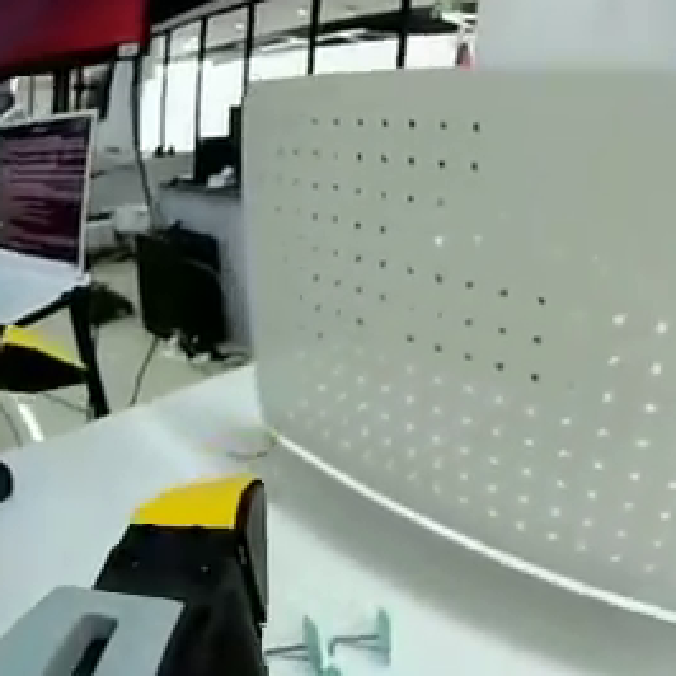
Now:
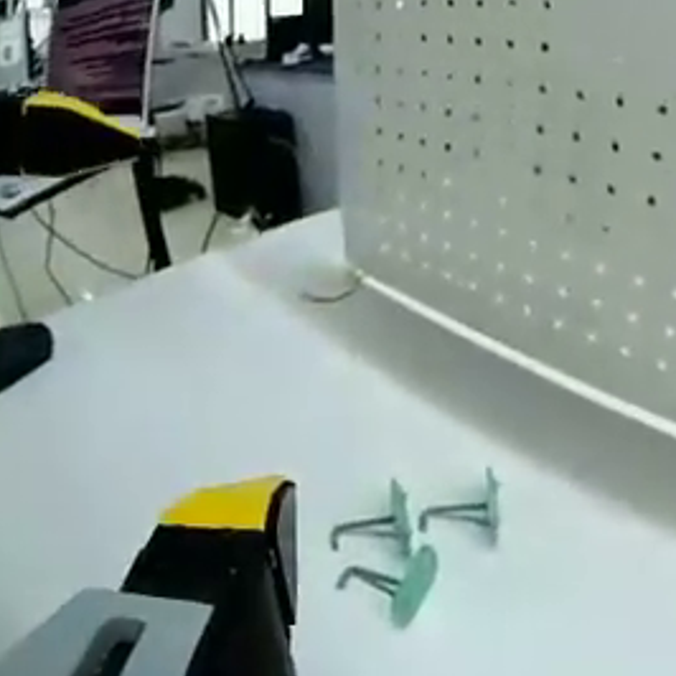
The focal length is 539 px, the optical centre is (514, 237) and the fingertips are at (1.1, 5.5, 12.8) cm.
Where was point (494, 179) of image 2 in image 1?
[395, 356]
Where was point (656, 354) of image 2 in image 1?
[546, 503]
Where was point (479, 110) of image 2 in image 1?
[381, 297]
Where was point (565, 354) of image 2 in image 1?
[465, 504]
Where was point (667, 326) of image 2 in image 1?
[556, 479]
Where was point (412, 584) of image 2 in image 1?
out of view
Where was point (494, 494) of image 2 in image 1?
[385, 626]
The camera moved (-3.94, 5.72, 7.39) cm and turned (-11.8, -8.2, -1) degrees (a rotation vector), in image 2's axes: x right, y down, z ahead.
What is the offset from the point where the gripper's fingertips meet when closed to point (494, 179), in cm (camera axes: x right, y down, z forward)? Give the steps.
In image 1: (395, 356)
Lens distortion: too large to triangulate
Estimated depth: about 36.0 cm
Right of the camera = (x - centre x) * depth / focal length = (494 - 514) * 36.0 / 539 = -1.3 cm
Down from the camera = (y - centre y) * depth / focal length = (179 - 237) * 36.0 / 539 = -3.9 cm
From the fingertips = (right, down, depth) - fingertips = (-1.3, -3.9, 36.0) - (1.1, 5.5, 12.8) = (-2.4, -9.4, 23.2) cm
Between the fingers? no
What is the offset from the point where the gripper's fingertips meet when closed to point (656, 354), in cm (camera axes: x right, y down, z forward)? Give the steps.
In image 1: (546, 503)
Lens distortion: too large to triangulate
Estimated depth: about 32.2 cm
Right of the camera: about 8.9 cm
Down from the camera: about 7.3 cm
From the fingertips = (right, down, depth) - fingertips = (8.9, 7.3, 32.2) - (1.1, 5.5, 12.8) = (7.8, 1.8, 19.4) cm
Between the fingers? no
